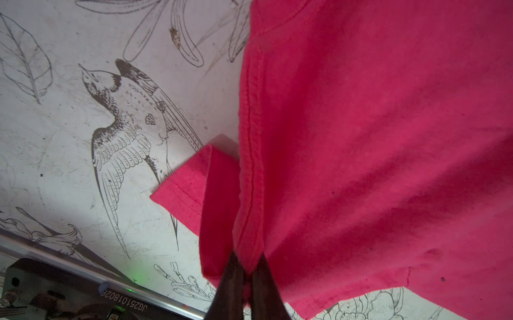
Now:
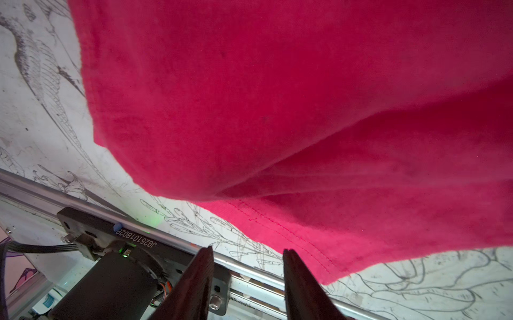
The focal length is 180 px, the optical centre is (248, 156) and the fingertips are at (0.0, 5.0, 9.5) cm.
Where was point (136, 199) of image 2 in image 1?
[149, 264]
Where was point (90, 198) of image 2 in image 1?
[79, 254]
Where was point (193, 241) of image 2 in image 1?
[190, 304]
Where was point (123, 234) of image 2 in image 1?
[109, 296]
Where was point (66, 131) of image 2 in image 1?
[107, 194]
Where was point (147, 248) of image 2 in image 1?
[139, 312]
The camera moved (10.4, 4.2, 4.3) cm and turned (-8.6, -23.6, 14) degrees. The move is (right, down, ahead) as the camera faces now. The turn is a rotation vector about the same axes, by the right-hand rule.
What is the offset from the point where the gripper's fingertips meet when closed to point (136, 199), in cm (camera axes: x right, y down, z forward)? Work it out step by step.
Match in image 1: (149, 264)
Lens distortion: small
Without the rotation = (149, 264) rotated by (8.6, 23.6, -14) degrees = (255, 231)
Parallax in x = 255 - 136 = 119 px
Pixels from centre = 255 - 248 = 7 px
Depth = (focal length * move right - pixels from centre * move ahead) / parallax = (180 * 10.4 - 7 * 4.3) / 119 = (1872 - 30.1) / 119 = 1841.9 / 119 = 15.5 cm
Right of the camera ~ -9.6 cm
Down from the camera ~ 3.5 cm
Offset = (right, down, depth) - fingertips = (-9.6, 3.5, 15.5) - (0.0, 5.0, 9.5) = (-9.6, -1.5, 6.0) cm
Between the fingers? no
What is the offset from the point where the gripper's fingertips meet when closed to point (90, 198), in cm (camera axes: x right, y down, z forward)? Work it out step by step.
Match in image 1: (79, 254)
Lens distortion: small
Without the rotation = (79, 254) rotated by (8.6, 23.6, -14) degrees = (206, 226)
Parallax in x = 206 - 90 = 116 px
Pixels from centre = 206 - 248 = -42 px
Depth = (focal length * move right - pixels from centre * move ahead) / parallax = (180 * 10.4 - (-42) * 4.3) / 116 = (1872 - (-180.6)) / 116 = 2052.6 / 116 = 17.7 cm
Right of the camera ~ -15.5 cm
Down from the camera ~ 3.9 cm
Offset = (right, down, depth) - fingertips = (-15.5, 3.9, 17.7) - (0.0, 5.0, 9.5) = (-15.5, -1.1, 8.2) cm
Between the fingers? no
